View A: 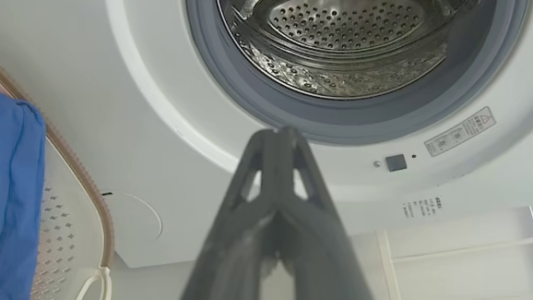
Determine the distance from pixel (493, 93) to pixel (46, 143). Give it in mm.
Somewhere around 490 millimetres.

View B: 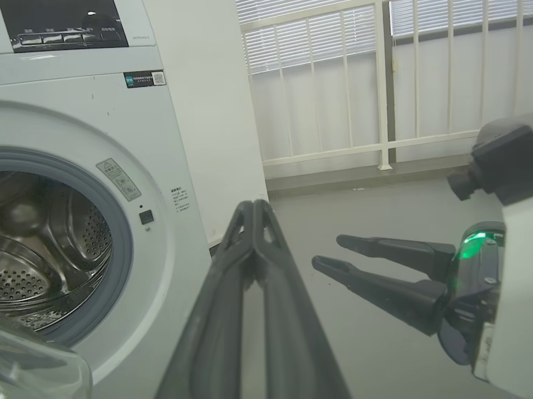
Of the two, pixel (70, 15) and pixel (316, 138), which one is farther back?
Pixel (316, 138) sits farther back.

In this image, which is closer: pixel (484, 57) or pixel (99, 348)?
Should be pixel (99, 348).

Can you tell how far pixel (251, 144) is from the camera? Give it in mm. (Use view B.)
It's 1320 millimetres away.

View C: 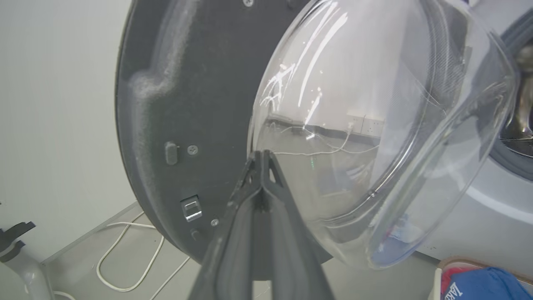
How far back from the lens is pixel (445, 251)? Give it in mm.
Close to 490 millimetres.

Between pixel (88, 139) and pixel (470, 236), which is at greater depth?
Pixel (88, 139) lies farther out.

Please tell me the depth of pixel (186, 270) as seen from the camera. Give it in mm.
Estimated at 621 millimetres.

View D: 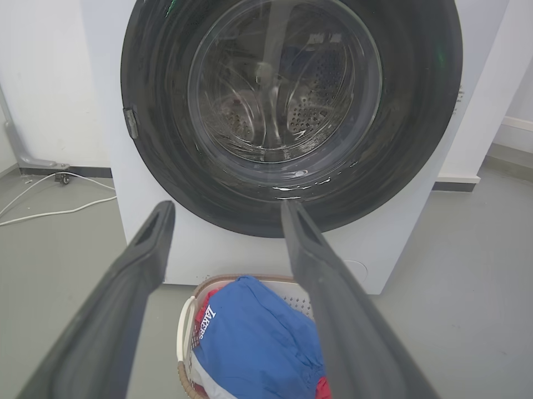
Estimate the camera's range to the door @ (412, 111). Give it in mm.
It's 425 millimetres away.

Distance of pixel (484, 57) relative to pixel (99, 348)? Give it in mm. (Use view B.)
Roughly 2211 millimetres.

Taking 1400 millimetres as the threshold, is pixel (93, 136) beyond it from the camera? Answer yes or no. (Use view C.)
No

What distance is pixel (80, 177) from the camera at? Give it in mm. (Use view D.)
The depth is 1093 millimetres.

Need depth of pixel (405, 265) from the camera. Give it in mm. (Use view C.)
About 548 millimetres from the camera.

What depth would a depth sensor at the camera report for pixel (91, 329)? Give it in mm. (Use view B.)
Somewhere near 460 millimetres.

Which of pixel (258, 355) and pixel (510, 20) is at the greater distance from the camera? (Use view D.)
Looks like pixel (510, 20).

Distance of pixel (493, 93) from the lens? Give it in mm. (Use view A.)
Its depth is about 483 millimetres.

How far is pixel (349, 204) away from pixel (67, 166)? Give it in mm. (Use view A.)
~342 millimetres

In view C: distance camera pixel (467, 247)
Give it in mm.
It's about 452 millimetres away.

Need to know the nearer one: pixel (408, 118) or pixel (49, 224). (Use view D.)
Pretty sure it's pixel (408, 118).

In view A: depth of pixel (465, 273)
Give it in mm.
That's 1867 millimetres.

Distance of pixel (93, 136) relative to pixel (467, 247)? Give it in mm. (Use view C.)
I get 1045 millimetres.

